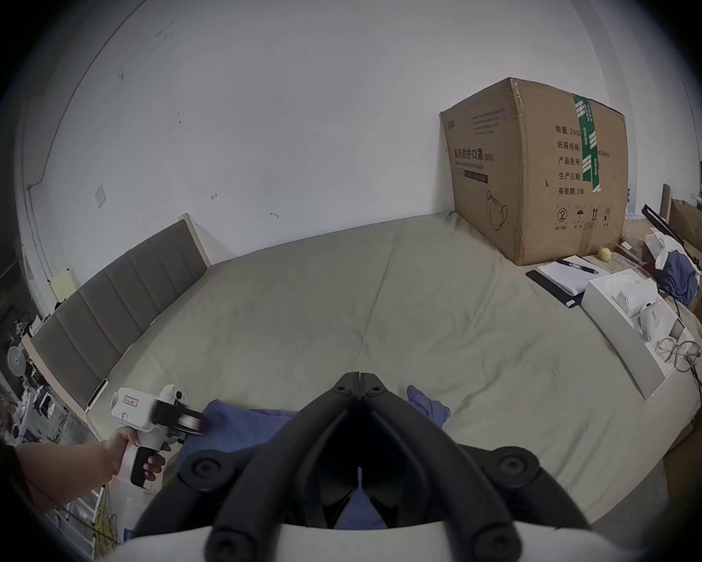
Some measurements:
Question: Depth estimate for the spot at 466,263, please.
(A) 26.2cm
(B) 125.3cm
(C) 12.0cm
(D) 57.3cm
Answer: (D) 57.3cm

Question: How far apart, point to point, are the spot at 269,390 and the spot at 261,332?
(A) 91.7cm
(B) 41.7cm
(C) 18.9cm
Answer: (C) 18.9cm

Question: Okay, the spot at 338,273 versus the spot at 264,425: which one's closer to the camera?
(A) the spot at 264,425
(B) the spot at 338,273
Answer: (A) the spot at 264,425

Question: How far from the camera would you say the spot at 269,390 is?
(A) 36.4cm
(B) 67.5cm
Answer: (A) 36.4cm

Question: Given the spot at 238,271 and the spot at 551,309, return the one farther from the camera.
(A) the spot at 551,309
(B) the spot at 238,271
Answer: (B) the spot at 238,271

